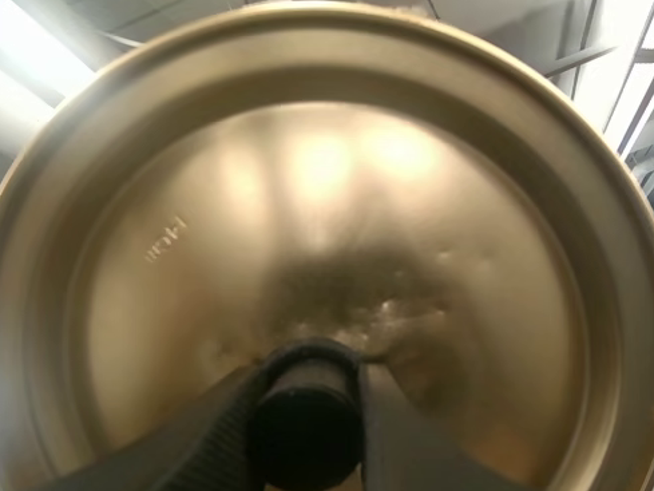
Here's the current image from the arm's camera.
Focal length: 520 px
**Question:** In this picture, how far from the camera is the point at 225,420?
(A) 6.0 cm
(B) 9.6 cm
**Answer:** B

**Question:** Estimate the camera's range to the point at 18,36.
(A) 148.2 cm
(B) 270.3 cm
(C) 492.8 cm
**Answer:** A

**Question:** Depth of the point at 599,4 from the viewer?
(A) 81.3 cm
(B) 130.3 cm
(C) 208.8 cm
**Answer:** C

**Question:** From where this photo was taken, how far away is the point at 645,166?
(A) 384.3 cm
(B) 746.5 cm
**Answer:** A

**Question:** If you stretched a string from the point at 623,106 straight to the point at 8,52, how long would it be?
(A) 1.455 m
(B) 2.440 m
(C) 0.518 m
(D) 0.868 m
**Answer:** B

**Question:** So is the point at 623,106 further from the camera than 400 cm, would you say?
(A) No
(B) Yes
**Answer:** A

